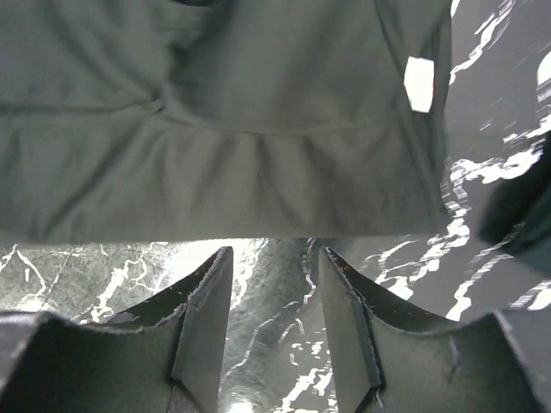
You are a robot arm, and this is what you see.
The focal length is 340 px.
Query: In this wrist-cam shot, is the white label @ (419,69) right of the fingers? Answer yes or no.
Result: yes
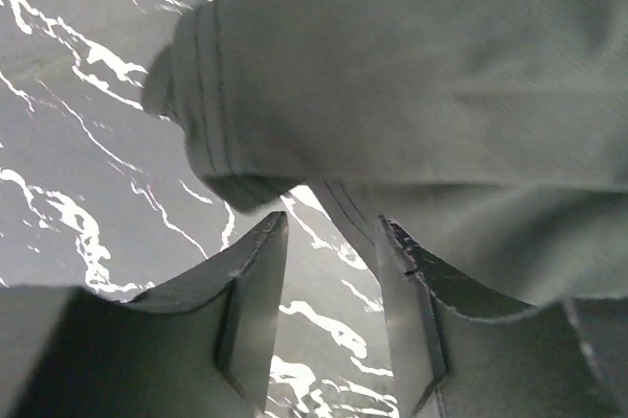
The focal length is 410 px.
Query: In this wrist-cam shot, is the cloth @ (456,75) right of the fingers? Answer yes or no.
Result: yes
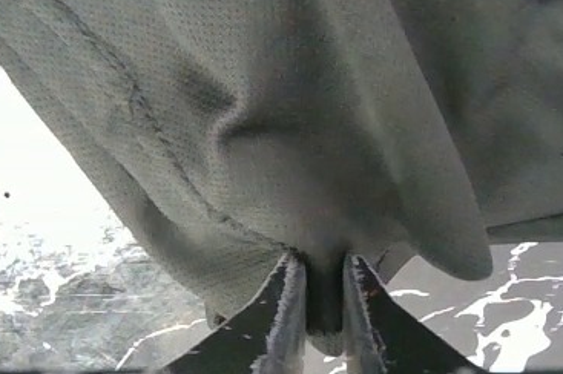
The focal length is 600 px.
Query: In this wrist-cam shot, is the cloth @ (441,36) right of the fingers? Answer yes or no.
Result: yes
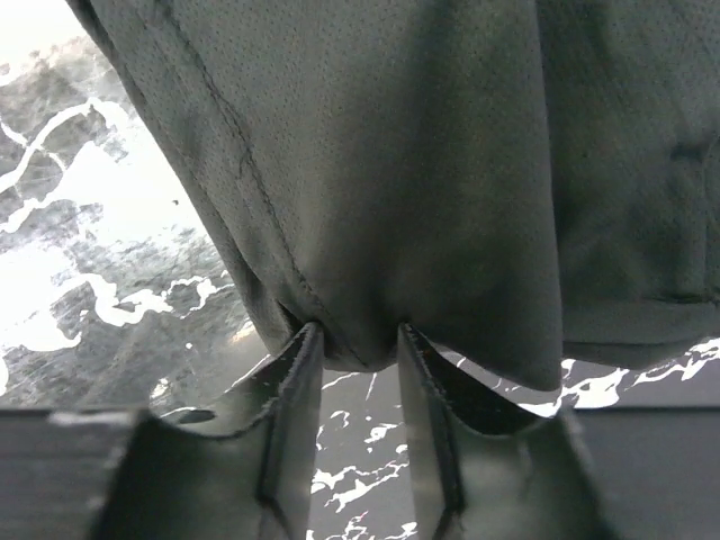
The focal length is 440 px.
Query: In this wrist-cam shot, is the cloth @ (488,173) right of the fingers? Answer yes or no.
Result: yes
